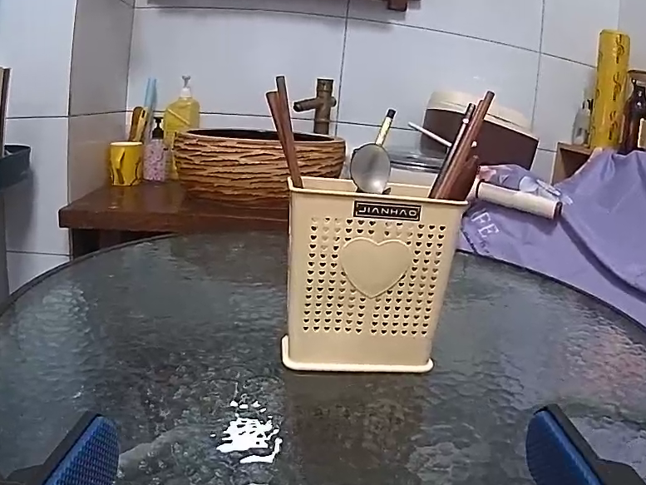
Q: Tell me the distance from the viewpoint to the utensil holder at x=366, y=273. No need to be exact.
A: 41 centimetres
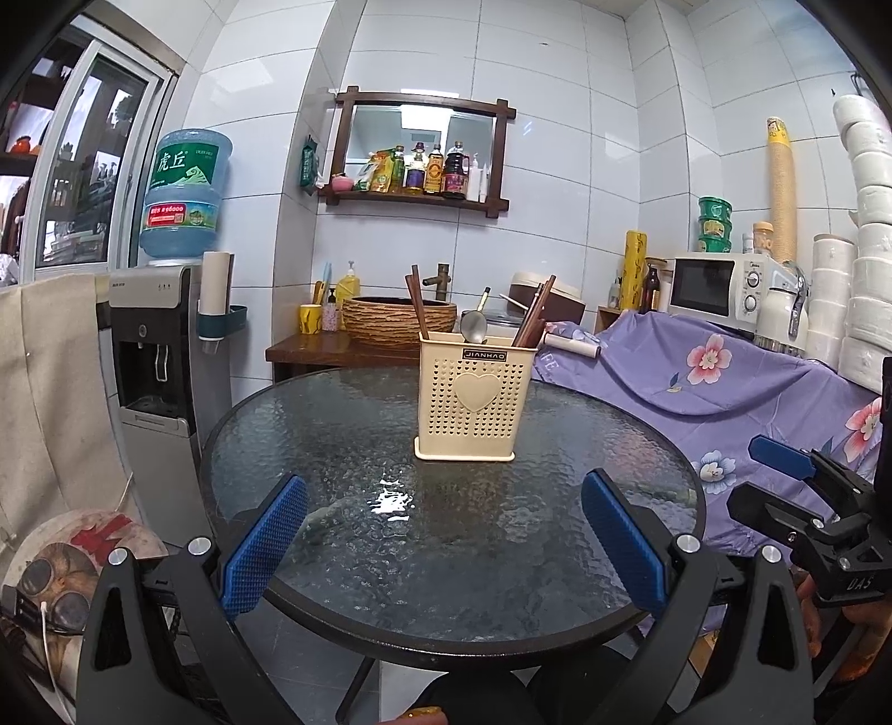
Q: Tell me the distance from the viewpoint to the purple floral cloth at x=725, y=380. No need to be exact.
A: 69 centimetres
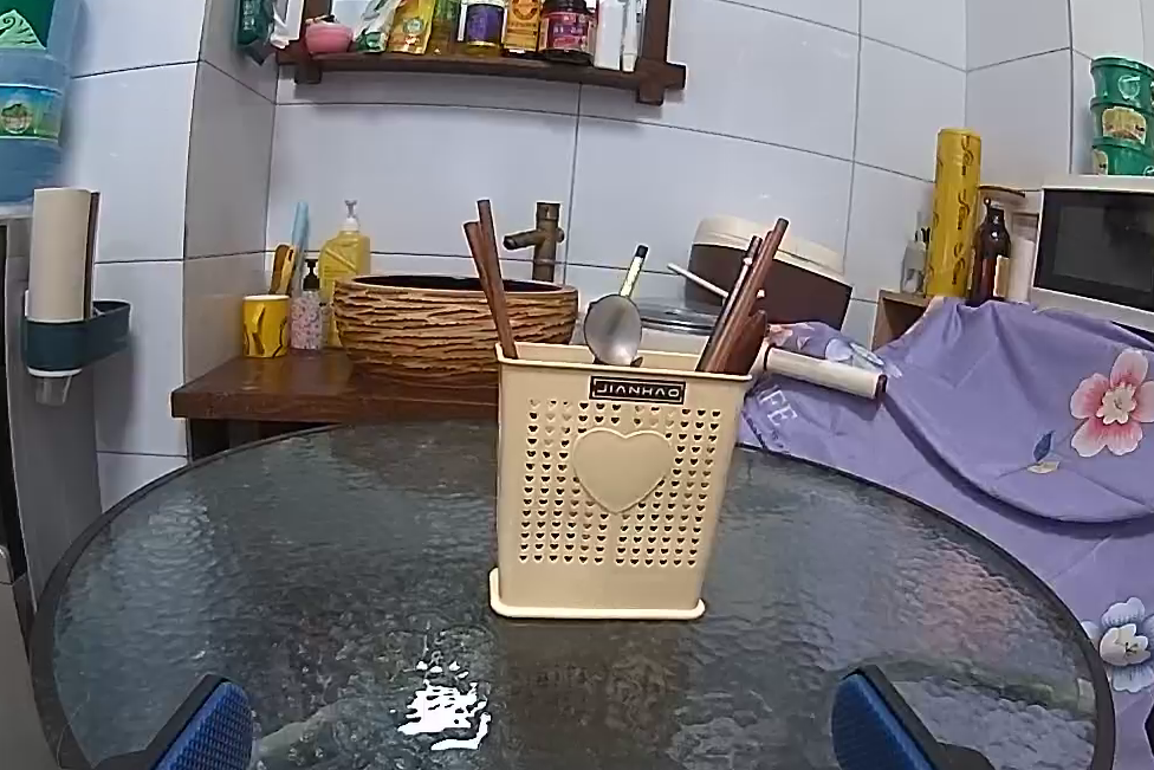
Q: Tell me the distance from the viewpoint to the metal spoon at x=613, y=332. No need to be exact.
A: 41 centimetres
